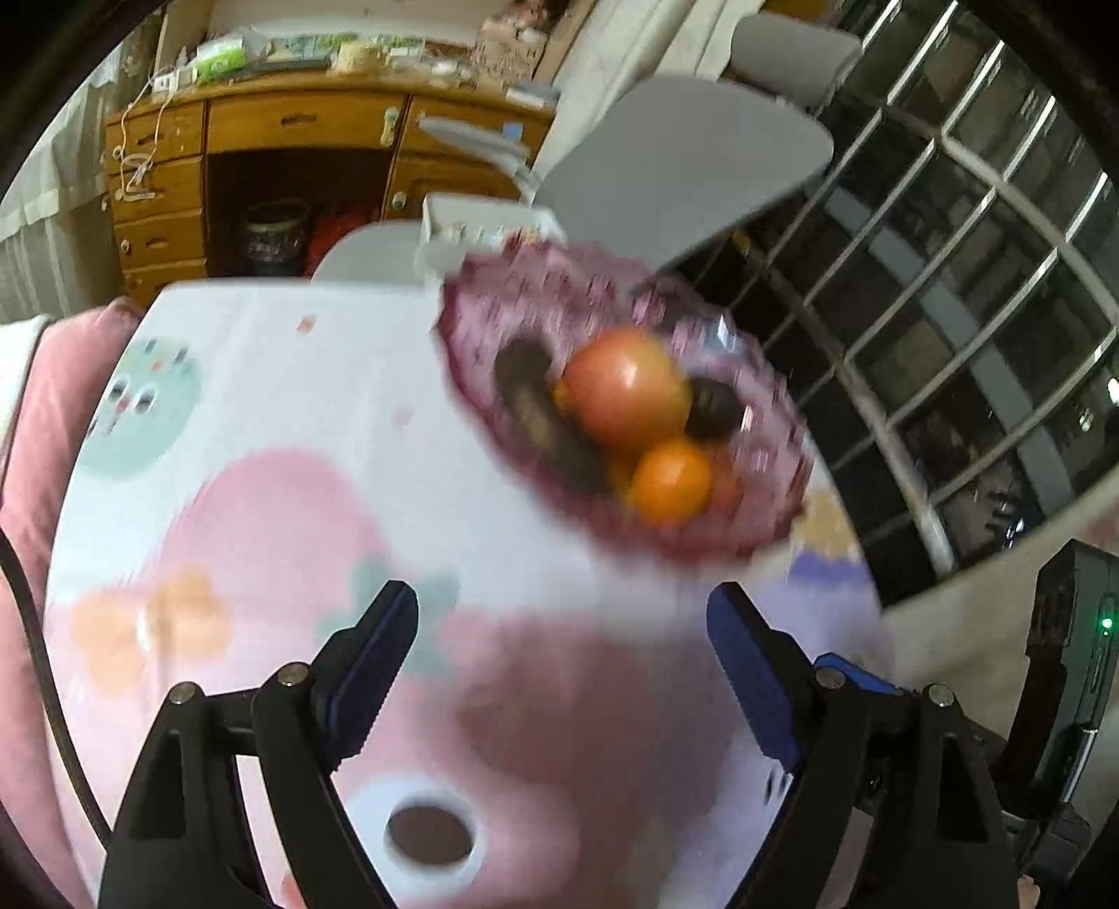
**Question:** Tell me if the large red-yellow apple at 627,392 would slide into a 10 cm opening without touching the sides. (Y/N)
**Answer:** Y

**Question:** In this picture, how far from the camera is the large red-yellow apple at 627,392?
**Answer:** approximately 0.205 m

